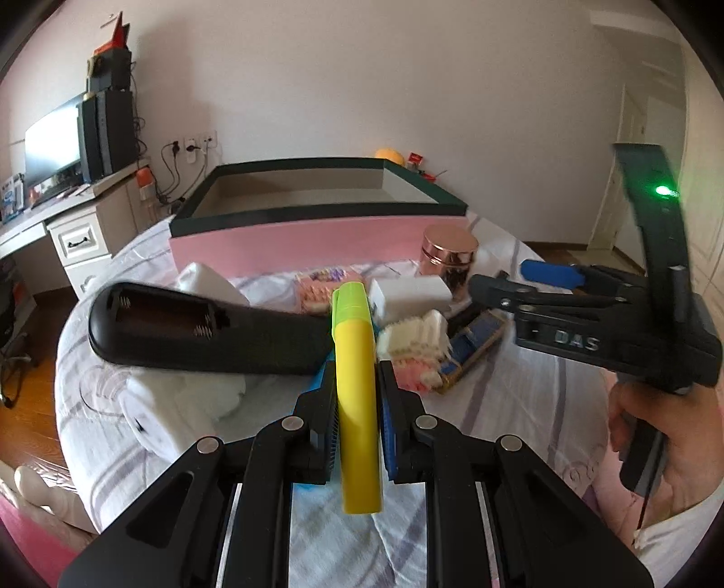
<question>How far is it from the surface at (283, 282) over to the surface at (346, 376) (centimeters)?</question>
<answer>14.4</answer>
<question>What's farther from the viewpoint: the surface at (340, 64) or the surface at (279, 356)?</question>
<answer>surface at (340, 64)</answer>
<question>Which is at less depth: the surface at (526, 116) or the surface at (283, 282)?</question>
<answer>surface at (283, 282)</answer>
